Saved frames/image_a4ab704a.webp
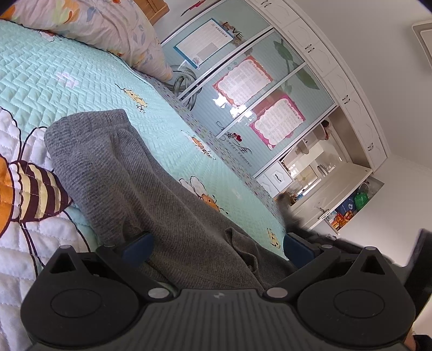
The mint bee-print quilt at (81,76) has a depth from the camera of 0.27 m.
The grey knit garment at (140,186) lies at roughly 0.16 m from the camera.
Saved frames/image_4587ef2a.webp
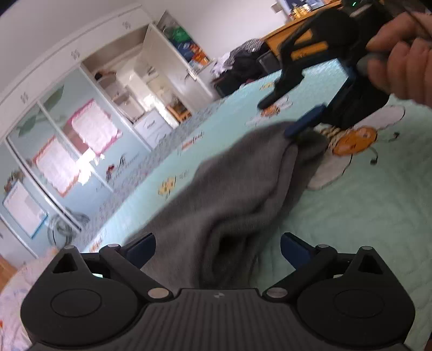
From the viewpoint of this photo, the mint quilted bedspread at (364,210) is 0.15 m away.
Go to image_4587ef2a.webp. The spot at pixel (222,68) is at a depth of 1.90 m.
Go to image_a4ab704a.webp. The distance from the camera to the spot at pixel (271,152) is 2.50 m.
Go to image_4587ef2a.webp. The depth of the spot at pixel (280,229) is 0.20 m.
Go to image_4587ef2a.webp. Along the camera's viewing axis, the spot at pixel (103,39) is 1.84 m out.
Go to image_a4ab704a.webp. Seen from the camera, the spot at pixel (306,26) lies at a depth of 1.85 m.
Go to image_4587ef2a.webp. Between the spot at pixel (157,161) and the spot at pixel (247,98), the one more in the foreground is the spot at pixel (247,98).
